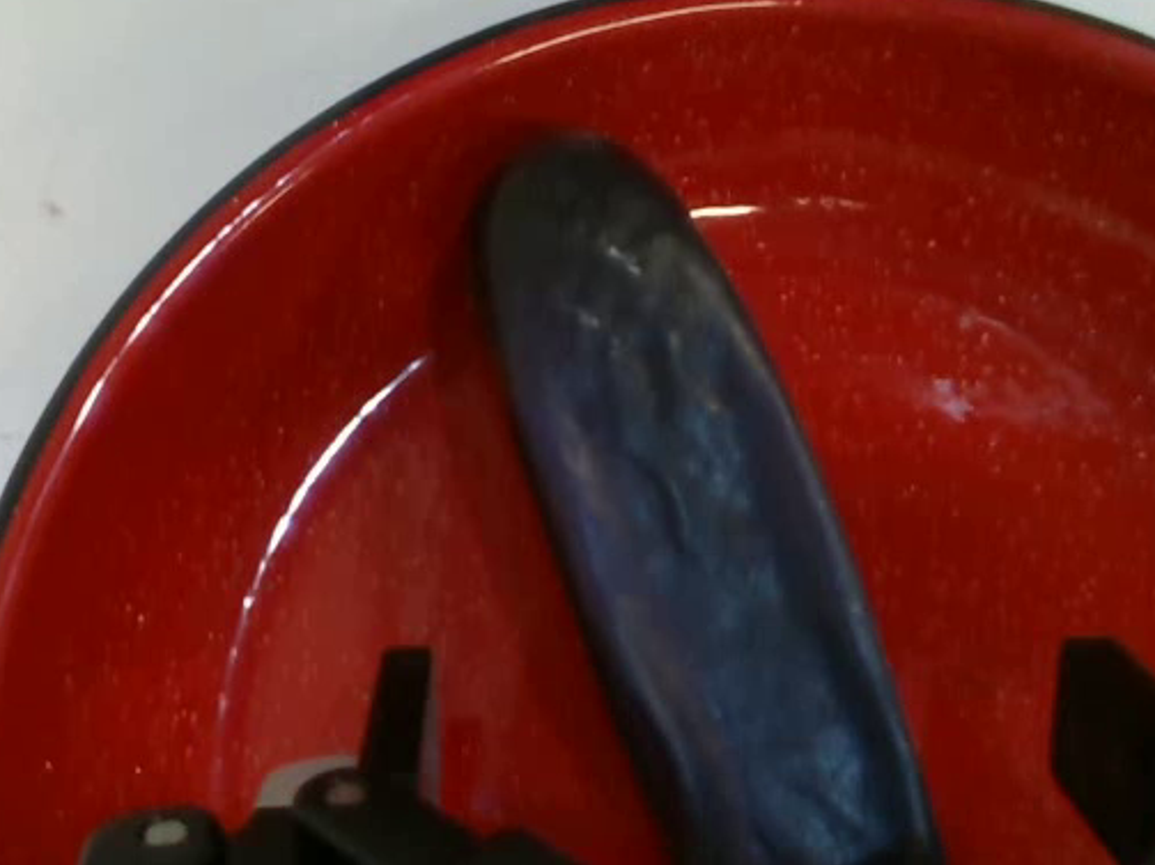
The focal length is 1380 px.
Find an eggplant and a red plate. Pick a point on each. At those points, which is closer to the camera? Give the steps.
Eggplant: pixel (724, 609), depth ~ 18.8 cm
Red plate: pixel (949, 189), depth ~ 23.4 cm
Compare the depths: 18.8 < 23.4
Closer: eggplant
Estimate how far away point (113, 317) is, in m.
0.21
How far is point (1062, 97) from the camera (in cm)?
22.0
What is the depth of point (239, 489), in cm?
23.0
